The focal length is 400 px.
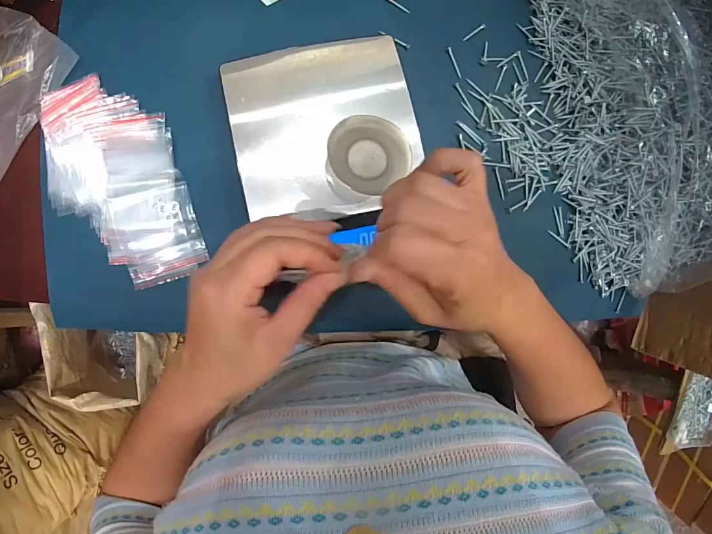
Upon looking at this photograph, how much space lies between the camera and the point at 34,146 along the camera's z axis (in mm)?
316

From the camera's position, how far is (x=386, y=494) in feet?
0.609

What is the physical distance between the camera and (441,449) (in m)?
0.203

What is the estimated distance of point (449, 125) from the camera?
37.3 centimetres

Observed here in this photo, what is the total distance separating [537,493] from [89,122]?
0.473m

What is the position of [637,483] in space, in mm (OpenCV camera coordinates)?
(207, 148, 199)

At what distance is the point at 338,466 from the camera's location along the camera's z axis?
0.648 ft

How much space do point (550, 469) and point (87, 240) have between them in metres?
0.441

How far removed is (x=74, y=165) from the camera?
31.7cm

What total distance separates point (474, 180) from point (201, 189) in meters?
0.244

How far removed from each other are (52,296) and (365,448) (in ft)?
1.188

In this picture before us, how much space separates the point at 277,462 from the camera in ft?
0.642

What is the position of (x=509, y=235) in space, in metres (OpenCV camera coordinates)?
(0.162, -0.034, 0.398)

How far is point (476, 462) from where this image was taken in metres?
0.195

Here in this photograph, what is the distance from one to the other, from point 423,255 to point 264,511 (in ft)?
0.498

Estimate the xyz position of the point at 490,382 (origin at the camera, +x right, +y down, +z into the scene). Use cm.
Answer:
(15.8, 13.0, 42.7)

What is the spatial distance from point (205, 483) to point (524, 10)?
0.542 meters

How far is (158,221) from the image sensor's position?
34.2cm
